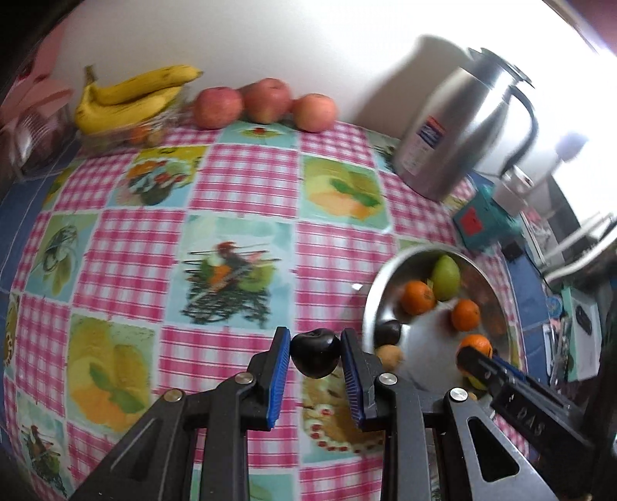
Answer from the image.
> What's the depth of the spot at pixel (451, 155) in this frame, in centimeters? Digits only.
26.7
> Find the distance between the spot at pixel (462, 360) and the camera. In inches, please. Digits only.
5.6
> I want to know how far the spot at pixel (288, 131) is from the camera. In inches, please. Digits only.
13.0
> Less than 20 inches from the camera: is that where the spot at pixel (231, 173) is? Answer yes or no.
yes
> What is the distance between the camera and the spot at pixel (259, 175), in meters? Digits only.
0.269
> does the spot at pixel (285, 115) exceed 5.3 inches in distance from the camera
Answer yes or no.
yes
